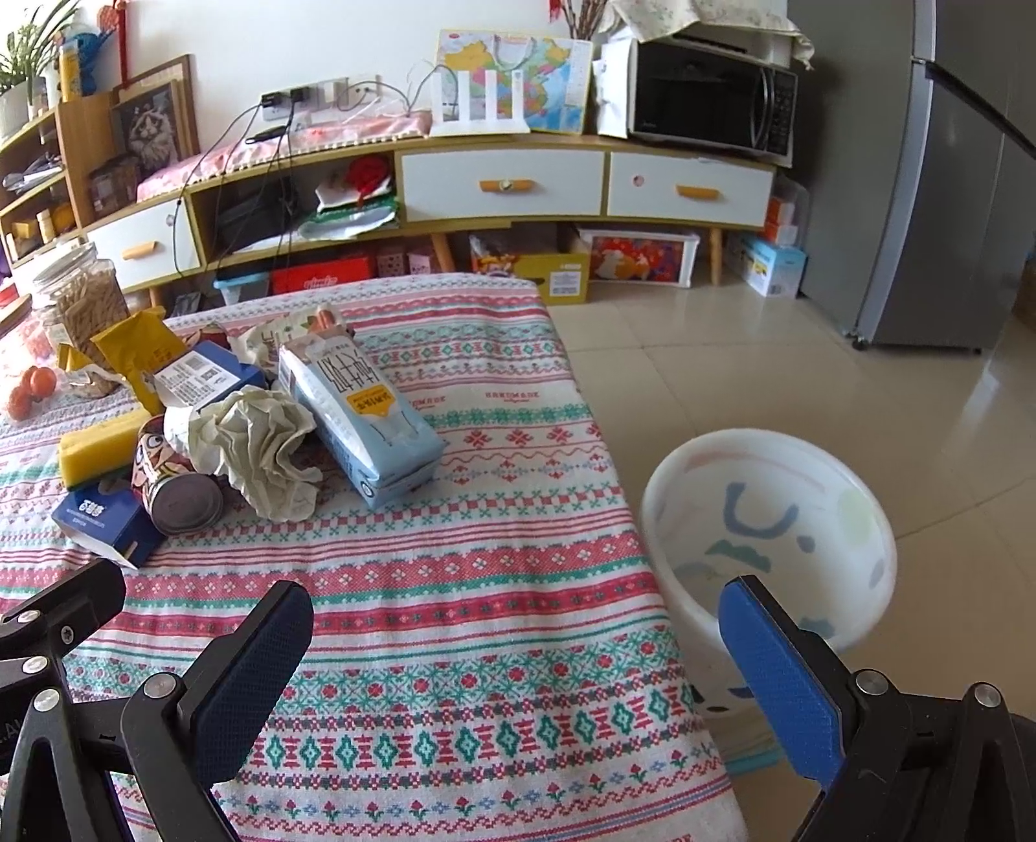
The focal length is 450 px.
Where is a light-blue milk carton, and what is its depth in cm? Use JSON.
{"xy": [386, 448], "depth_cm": 24.2}
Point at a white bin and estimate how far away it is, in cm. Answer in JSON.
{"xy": [764, 504], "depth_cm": 35.4}
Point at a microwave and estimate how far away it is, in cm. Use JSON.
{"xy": [671, 89], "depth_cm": 82.1}
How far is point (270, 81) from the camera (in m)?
0.850
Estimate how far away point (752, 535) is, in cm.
37.2
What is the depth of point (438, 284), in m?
0.498
